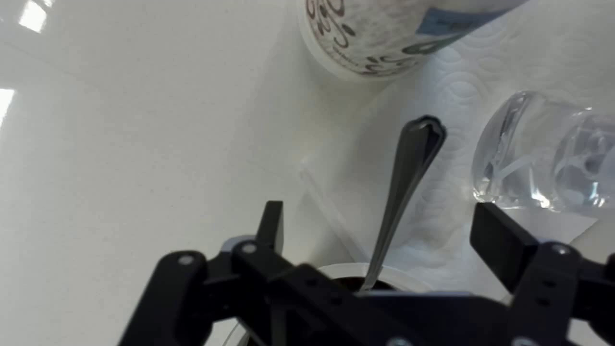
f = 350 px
Of the two, the spot at <559, 325> and the spot at <340, 123>, the farther is the spot at <340, 123>.
The spot at <92, 278> is at a depth of 227 mm.
The distance between the lens and the spot at <74, 281> is 226 mm.
A straight line from the spot at <92, 278> to the spot at <140, 262> would be 31 mm long.
A straight line from the spot at <74, 281> to the spot at <559, 325> would be 256 mm long.
